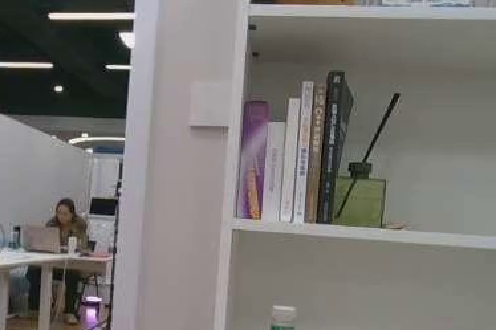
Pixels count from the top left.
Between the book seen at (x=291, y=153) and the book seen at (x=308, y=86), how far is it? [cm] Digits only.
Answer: 11.3
